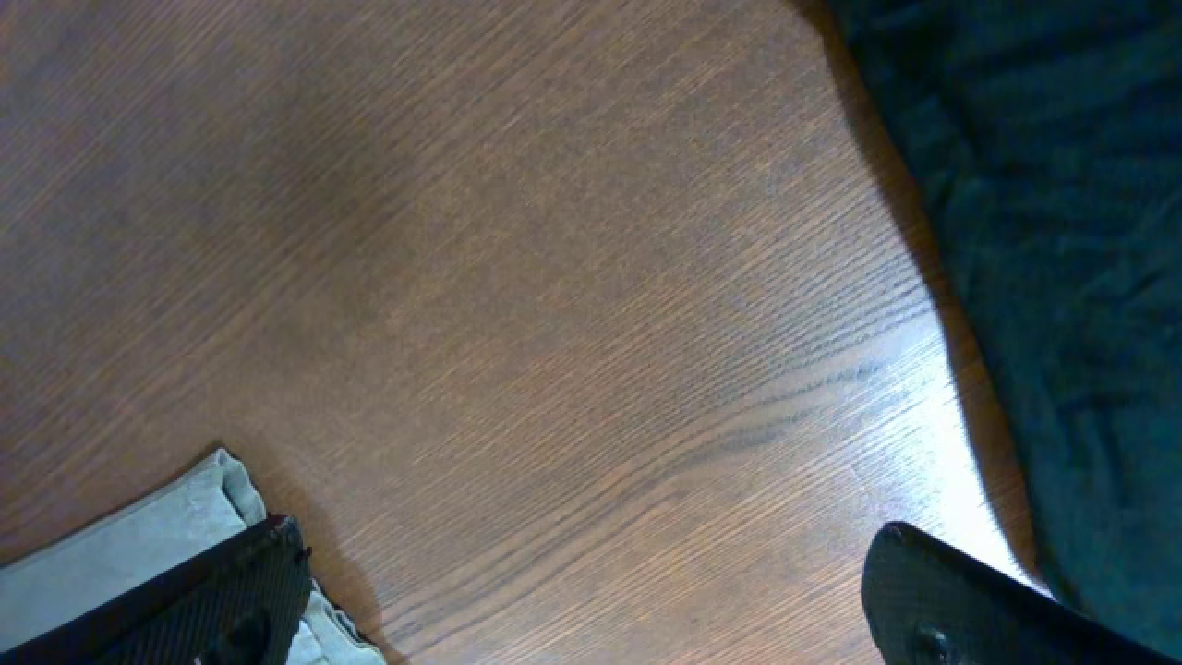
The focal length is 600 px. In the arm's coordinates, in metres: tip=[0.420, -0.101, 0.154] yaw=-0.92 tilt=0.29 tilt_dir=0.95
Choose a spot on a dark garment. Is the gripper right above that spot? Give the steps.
Dark garment: at (1027, 89)
Spot straight below the gripper: (621, 352)
Gap right in the picture: about 0.137 m
Gap up in the picture: about 0.099 m
Picture right, in the arm's axes = (cos(yaw), sin(yaw)) = (cos(-0.92), sin(-0.92)) = (0.606, -0.796)
Picture up, in the arm's axes = (-sin(yaw), cos(yaw)) = (0.796, 0.606)
Move = gap right * picture right + gap up * picture up = 0.137 * (0.606, -0.796) + 0.099 * (0.796, 0.606) = (0.162, -0.049) m
Target = tip + move = (0.420, -0.101) + (0.162, -0.049) = (0.582, -0.150) m
Distance to move = sqrt(0.162^2 + (-0.049)^2) = 0.169 m
Lined up (within 0.02 m)? 0.169 >= 0.02, so no
